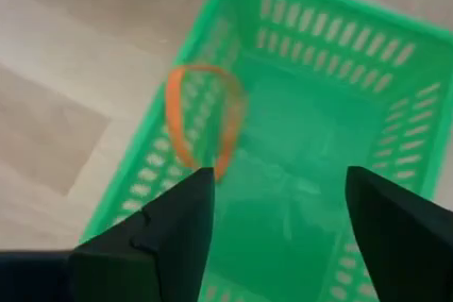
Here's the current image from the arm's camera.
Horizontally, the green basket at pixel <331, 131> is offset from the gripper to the right.
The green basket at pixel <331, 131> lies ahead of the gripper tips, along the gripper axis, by 0.087m.
